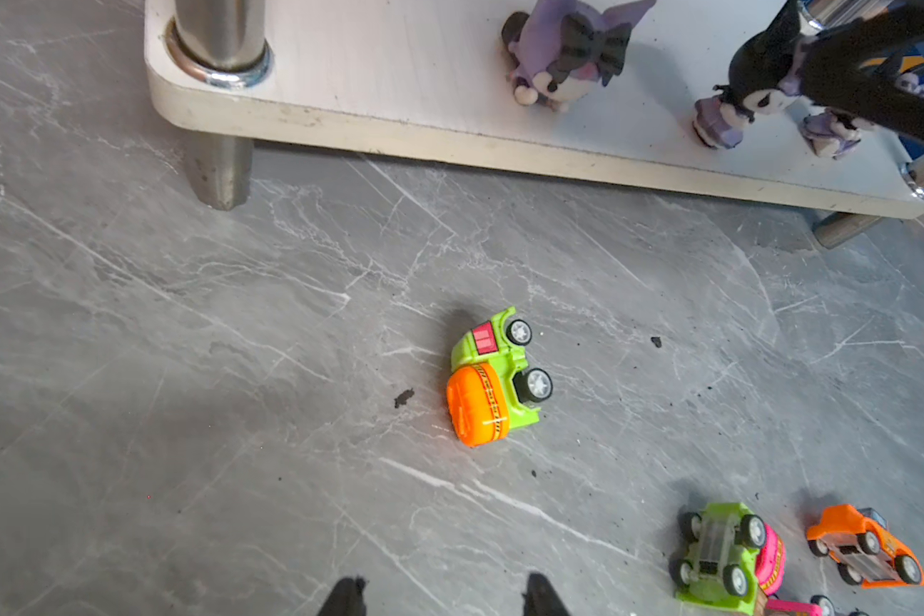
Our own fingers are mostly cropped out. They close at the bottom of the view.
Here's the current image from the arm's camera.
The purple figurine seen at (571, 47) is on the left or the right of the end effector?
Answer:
right
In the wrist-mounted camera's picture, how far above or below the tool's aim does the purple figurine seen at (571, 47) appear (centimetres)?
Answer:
9.5 cm up
